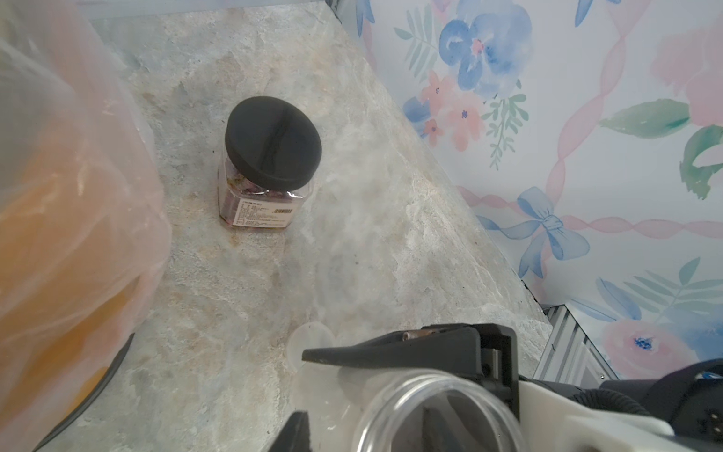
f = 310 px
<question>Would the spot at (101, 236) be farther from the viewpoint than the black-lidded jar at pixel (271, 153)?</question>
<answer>No</answer>
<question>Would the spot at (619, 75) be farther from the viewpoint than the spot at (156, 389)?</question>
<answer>Yes</answer>
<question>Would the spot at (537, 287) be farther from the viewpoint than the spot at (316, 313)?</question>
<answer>Yes</answer>
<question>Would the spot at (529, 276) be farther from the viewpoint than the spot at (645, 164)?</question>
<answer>Yes</answer>
